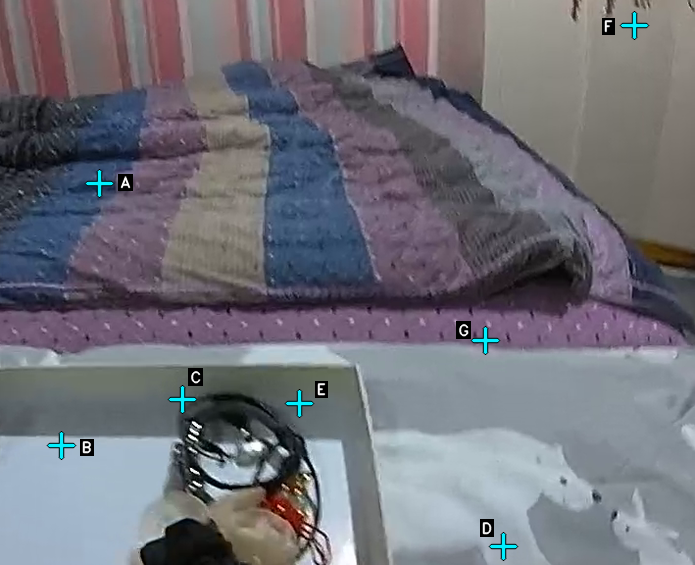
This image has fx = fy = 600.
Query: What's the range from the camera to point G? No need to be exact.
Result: It's about 897 millimeters away.
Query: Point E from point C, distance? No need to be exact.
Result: Estimated: 62 millimeters.
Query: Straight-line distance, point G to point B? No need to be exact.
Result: 709 millimeters
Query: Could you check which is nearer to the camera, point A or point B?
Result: The closer one is point B.
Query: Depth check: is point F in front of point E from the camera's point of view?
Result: no
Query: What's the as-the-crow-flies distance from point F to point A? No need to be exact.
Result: Just about 1994 millimeters.
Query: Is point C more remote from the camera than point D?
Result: yes
